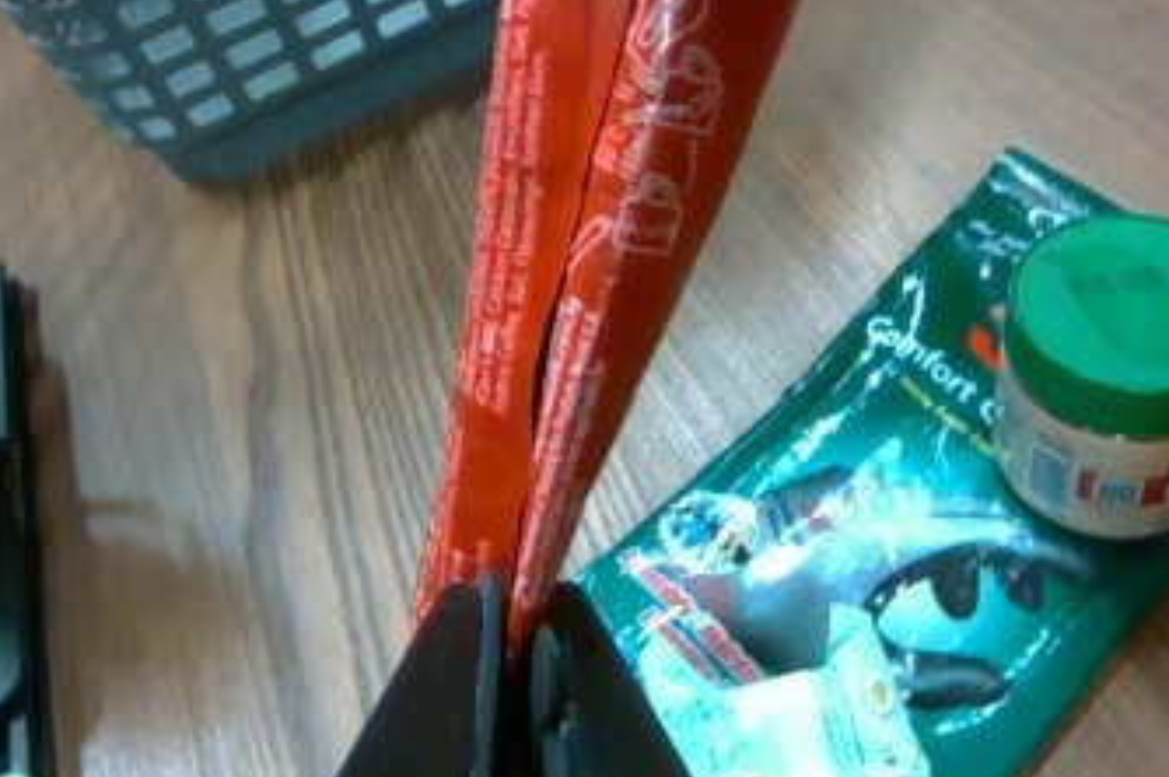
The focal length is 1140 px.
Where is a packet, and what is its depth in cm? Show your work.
Location: (852, 509)
Endpoints: (833, 347), (1146, 611)
Size in the image = sqrt((1146 - 833)^2 + (611 - 347)^2) = 409 px
Actual size ≈ 12.9 cm
Depth = focal length * actual size / size in the image = 1140 * 12.9 / 409 = 36.0 cm
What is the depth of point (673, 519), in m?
0.388
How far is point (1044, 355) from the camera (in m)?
0.316
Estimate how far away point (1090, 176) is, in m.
0.466
